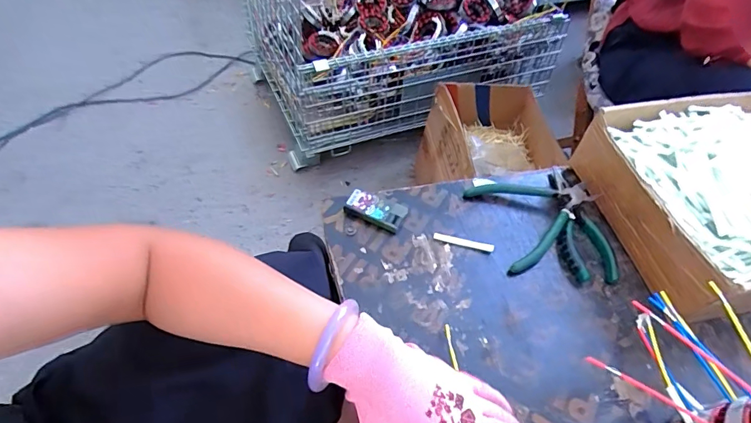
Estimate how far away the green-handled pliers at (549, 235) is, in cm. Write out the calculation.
Opposite edges: (464, 198), (591, 198)
Real span parallel to the image plane ≈ 14.8 cm
Span in pixels = 591 - 464 = 127 px
Focal length ≈ 440 px
Distance = focal length * real span / span in pixels = 440 * 14.8 / 127 = 51.3 cm
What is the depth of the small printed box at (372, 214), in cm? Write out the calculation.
Opposite edges: (348, 197), (403, 221)
Real span parallel to the image plane ≈ 6.9 cm
Span in pixels = sqrt((403 - 348)^2 + (221 - 197)^2) = 60 px
Distance = focal length * real span / span in pixels = 440 * 6.9 / 60 = 50.6 cm
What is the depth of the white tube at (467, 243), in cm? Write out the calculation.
Opposite edges: (433, 236), (494, 249)
Real span parallel to the image plane ≈ 7.0 cm
Span in pixels = sqrt((494 - 433)^2 + (249 - 236)^2) = 62 px
Distance = focal length * real span / span in pixels = 440 * 7.0 / 62 = 49.7 cm
